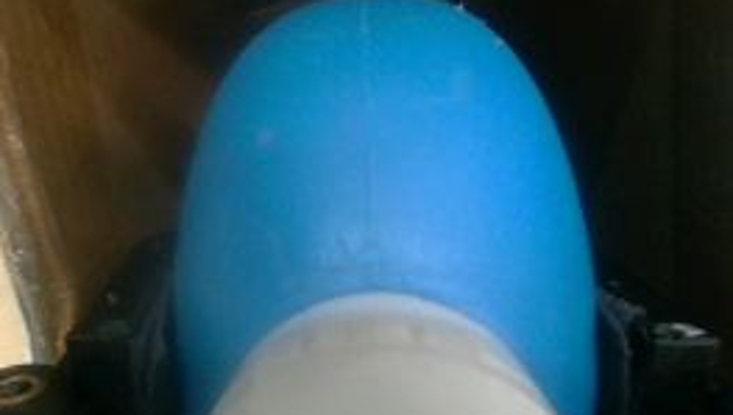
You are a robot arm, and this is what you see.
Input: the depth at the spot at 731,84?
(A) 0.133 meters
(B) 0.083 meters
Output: B
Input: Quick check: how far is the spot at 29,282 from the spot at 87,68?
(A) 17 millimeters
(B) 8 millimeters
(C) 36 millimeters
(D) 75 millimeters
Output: C
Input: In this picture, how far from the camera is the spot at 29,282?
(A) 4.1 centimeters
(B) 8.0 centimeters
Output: B
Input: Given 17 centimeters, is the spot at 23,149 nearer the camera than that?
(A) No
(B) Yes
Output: B
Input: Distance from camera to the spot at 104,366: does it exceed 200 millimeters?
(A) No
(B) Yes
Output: A
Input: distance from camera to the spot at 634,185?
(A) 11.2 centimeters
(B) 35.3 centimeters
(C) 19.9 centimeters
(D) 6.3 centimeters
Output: A
